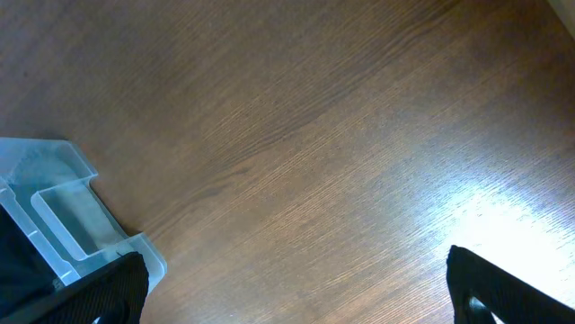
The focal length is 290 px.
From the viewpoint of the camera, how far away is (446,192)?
34.7 centimetres

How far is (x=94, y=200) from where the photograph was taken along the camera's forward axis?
0.411 m

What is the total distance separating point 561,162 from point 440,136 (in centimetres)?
13.4

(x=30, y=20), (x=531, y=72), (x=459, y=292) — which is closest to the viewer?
(x=459, y=292)

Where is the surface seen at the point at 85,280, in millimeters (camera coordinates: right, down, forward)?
(-50, 30, 73)

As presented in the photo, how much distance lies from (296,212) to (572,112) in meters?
0.329

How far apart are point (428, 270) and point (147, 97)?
1.392 ft

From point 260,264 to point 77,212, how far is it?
252 millimetres

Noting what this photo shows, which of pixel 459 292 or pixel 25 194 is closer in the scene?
pixel 459 292

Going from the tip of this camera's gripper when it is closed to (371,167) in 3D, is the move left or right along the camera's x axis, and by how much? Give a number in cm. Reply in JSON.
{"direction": "right", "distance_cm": 10.6}

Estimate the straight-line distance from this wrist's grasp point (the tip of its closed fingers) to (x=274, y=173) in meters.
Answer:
0.281

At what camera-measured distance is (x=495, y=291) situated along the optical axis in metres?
0.071

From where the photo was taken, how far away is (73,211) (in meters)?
0.378

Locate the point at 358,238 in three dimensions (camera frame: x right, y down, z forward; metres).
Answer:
(0.094, 0.099, 0.370)

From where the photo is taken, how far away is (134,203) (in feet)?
1.342

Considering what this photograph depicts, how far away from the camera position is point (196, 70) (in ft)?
1.219

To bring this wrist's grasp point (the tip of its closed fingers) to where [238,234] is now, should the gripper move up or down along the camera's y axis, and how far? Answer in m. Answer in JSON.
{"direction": "down", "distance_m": 0.064}

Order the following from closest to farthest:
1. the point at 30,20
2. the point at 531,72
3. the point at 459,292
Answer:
the point at 459,292
the point at 531,72
the point at 30,20

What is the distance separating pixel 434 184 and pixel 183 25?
0.366m

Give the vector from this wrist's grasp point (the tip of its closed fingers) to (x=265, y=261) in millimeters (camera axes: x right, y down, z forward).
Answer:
(-26, 100, 297)

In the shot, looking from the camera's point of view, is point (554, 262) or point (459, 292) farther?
point (554, 262)

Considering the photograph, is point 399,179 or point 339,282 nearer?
point 399,179

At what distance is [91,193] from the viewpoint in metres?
0.411

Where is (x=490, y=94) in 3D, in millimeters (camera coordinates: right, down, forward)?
(233, -75, 327)

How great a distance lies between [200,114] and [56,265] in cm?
23.1

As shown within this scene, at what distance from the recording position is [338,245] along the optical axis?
375 mm

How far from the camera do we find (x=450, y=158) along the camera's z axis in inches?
13.47
